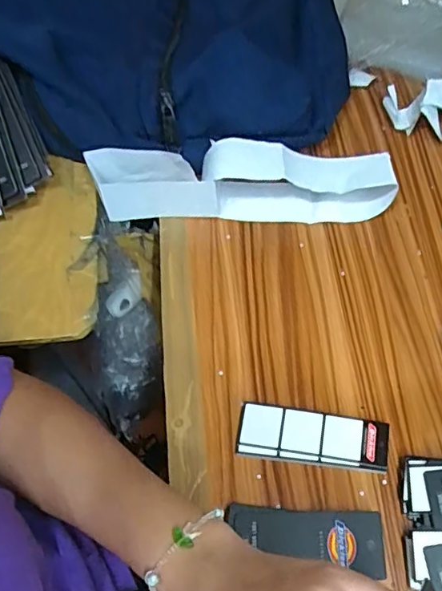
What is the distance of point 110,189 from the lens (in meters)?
0.521

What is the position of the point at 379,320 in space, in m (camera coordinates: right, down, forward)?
(0.146, 0.025, 0.467)

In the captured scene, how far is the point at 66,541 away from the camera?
1.166 feet

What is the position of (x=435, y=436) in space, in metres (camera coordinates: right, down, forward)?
(0.179, 0.118, 0.404)

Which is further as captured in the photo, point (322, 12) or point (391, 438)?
point (322, 12)

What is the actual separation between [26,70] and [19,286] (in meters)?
0.198

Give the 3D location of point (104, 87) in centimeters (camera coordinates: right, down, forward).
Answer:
(-10.8, -18.8, 55.8)

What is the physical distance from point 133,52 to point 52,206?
0.544ft

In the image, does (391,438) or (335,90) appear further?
(335,90)

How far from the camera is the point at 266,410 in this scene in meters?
0.411

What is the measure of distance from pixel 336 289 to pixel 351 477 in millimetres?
181

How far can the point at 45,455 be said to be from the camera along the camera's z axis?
0.314m

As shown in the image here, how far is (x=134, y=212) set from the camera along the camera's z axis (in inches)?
21.00

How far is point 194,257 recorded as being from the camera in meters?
0.504

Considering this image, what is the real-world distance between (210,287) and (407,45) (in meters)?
0.368

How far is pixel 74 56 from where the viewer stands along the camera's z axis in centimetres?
55.9

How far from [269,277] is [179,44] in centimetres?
24.5

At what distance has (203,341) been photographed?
454 millimetres

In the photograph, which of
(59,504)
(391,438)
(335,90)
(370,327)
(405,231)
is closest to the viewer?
(59,504)

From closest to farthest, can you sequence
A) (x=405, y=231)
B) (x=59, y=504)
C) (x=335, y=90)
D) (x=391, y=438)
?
1. (x=59, y=504)
2. (x=391, y=438)
3. (x=405, y=231)
4. (x=335, y=90)

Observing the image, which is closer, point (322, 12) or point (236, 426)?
point (236, 426)

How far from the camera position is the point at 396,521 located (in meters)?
0.361

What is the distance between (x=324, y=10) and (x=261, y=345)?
393mm
